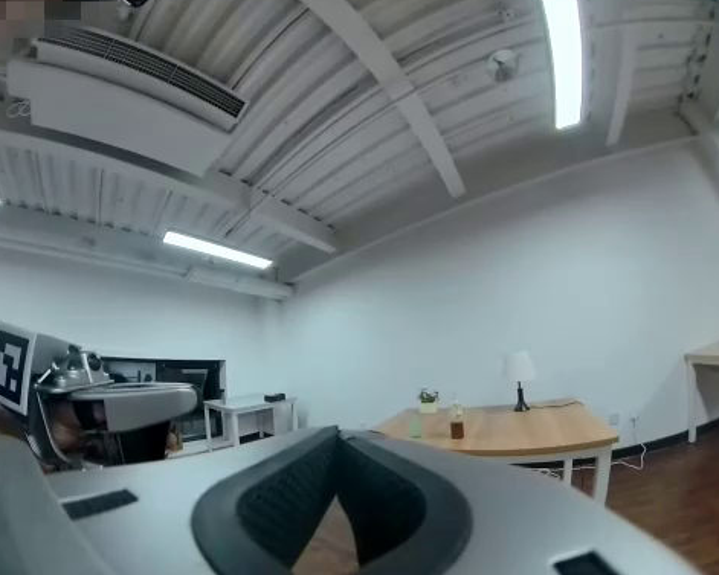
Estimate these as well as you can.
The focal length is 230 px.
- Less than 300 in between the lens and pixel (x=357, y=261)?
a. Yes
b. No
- a.
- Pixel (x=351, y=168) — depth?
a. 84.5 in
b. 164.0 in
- a.
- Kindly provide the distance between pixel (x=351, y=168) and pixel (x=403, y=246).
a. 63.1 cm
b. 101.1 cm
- b.
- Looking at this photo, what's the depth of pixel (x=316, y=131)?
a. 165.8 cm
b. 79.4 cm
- a.
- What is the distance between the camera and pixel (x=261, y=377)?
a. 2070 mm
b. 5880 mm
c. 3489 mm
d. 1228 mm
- c.
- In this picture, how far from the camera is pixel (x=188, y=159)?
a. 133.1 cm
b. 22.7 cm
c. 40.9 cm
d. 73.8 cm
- a.
